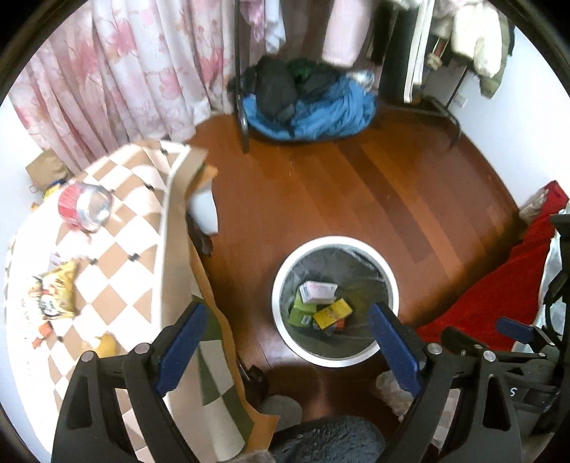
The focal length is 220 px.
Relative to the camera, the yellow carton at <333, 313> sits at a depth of 22 inches.
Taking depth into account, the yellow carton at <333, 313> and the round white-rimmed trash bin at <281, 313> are 9 inches apart.
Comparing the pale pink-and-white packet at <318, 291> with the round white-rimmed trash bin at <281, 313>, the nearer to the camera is the round white-rimmed trash bin.
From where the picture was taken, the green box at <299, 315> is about 21 inches away.
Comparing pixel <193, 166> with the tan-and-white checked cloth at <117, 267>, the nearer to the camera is the tan-and-white checked cloth at <117, 267>.
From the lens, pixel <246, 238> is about 28 inches away.
